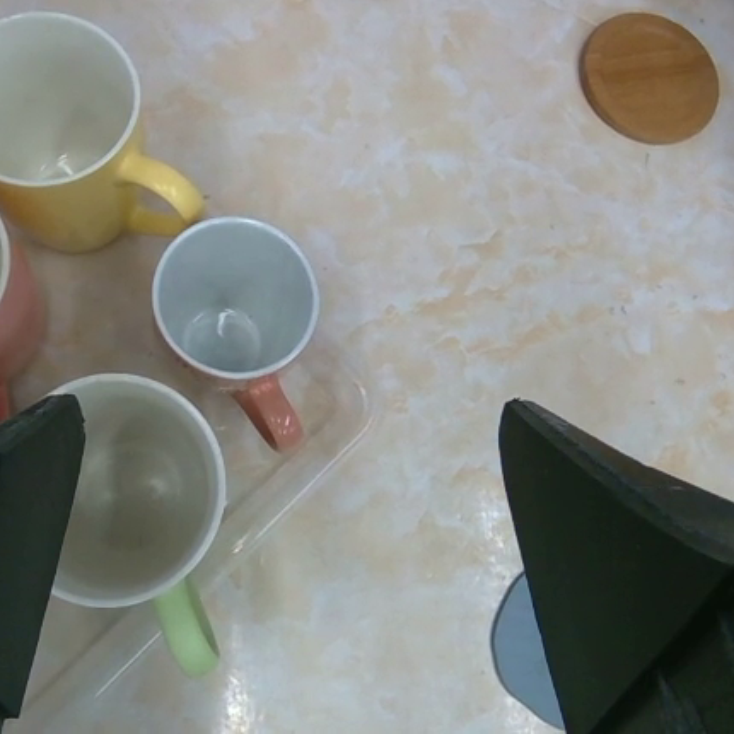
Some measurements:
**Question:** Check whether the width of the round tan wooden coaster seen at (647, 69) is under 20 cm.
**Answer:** Yes.

